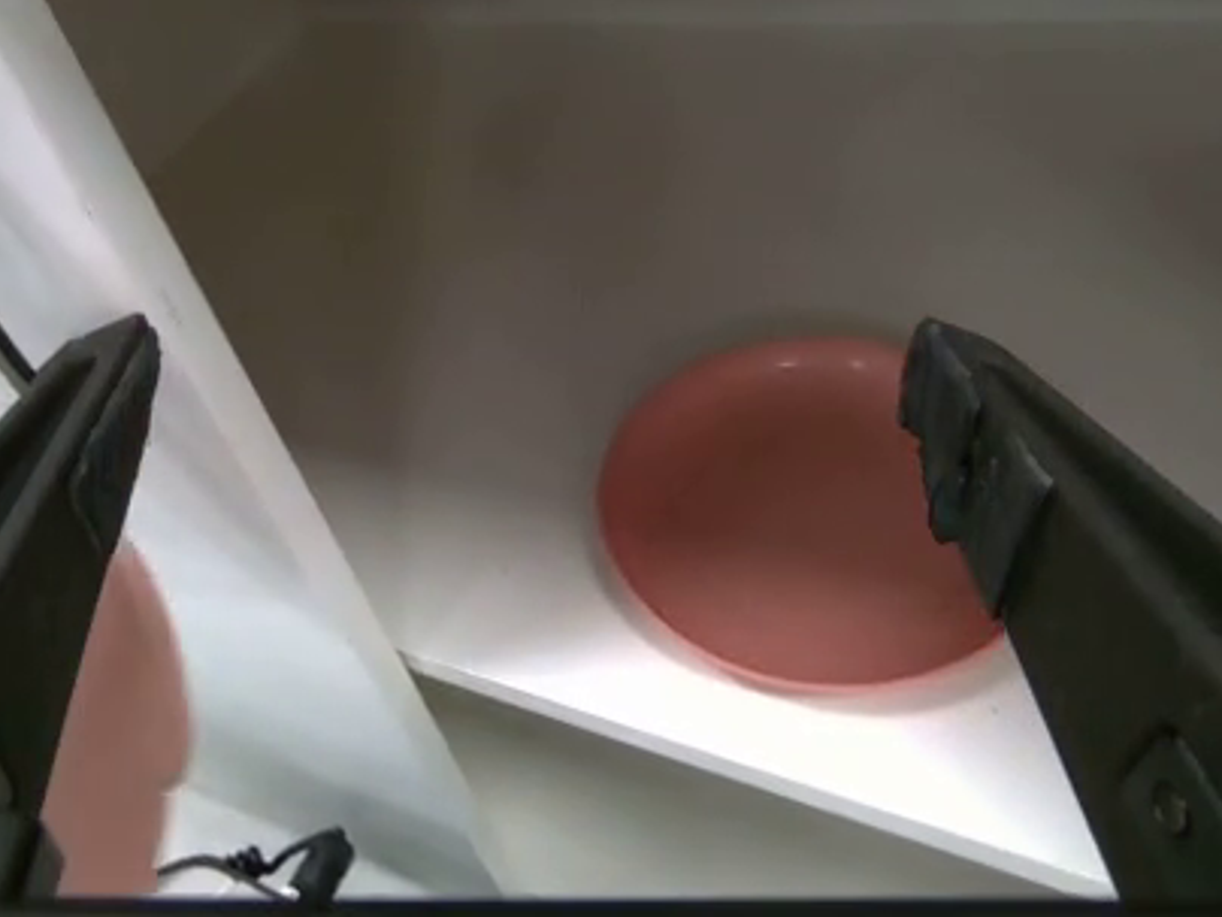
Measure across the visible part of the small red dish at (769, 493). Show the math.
Physical size ≈ 13.7 cm
Edge pixels: (721, 356), (838, 687)
Size in pixels = √((838 − 721)² + (687 − 356)²) = 351 px
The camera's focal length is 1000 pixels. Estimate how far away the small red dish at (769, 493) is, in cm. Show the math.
Distance = focal length × physical size ÷ size in pixels = 1000 × 13.7 ÷ 351 = 39.0 cm
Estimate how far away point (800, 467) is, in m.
0.379
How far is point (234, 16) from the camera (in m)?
0.694
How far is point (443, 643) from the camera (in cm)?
38.8
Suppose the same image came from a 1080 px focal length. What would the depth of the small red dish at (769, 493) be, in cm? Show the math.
Distance = focal length × physical size ÷ size in pixels = 1080 × 13.7 ÷ 351 = 42.2 cm
